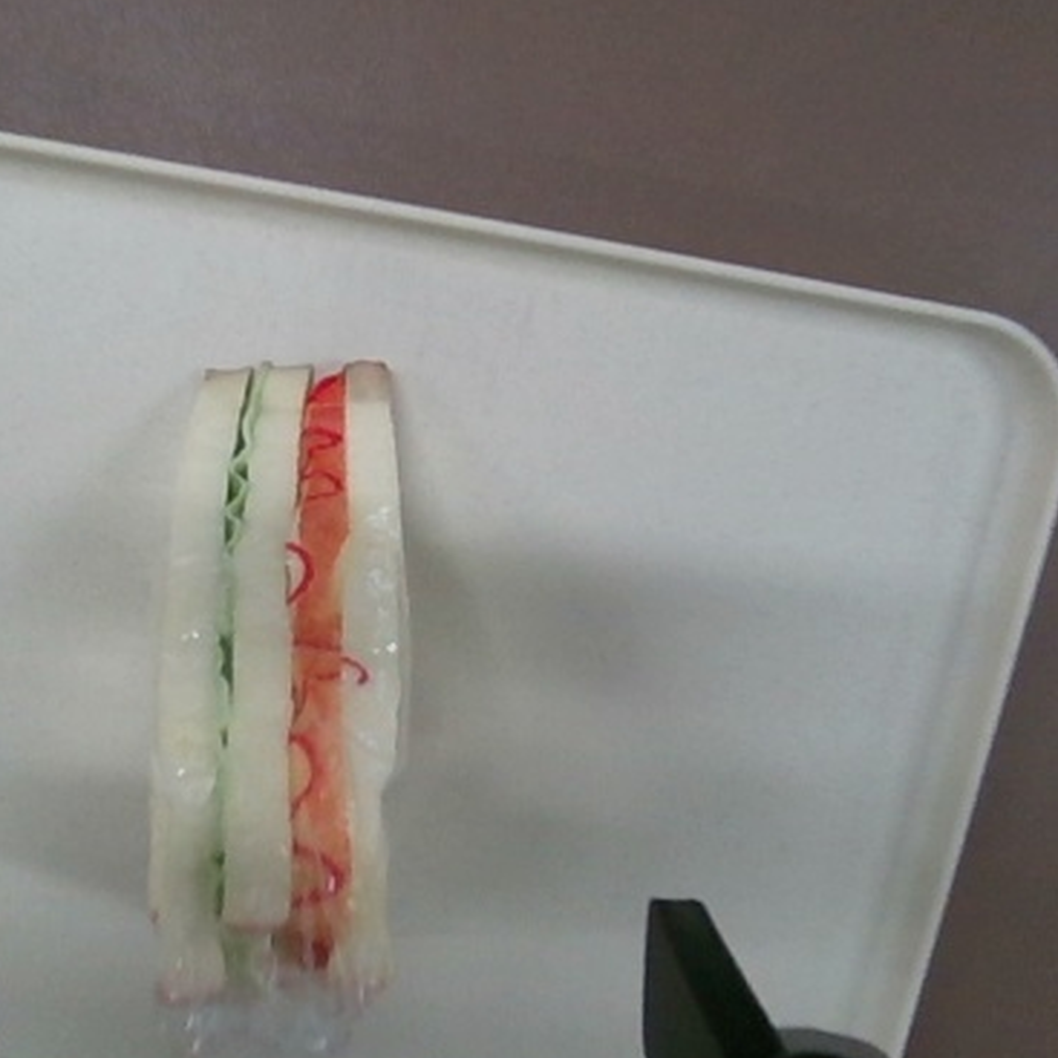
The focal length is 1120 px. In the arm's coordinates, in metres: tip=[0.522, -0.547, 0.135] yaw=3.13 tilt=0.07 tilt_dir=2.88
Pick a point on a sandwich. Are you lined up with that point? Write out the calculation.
Sandwich: pixel (275, 687)
Spot straight below the gripper: (324, 781)
Gap right in the image ~ -0.009 m
Gap up in the image ~ 0.017 m
Image right, in the arm's axes = (cos(yaw), sin(yaw)) = (cos(3.13), sin(3.13)) = (-1.000, 0.012)
Image up, in the arm's axes = (-sin(yaw), cos(yaw)) = (-0.012, -1.000)
Move = gap right * image right + gap up * image up = -0.009 * (-1.000, 0.012) + 0.017 * (-0.012, -1.000) = (0.009, -0.017) m
Target = tip + move = (0.522, -0.547) + (0.009, -0.017) = (0.531, -0.564) m
Length of the move = sqrt(0.009**2 + (-0.017)**2) = 0.019 m
Lined up (within 0.02 m)? 0.019 < 0.02, so yes
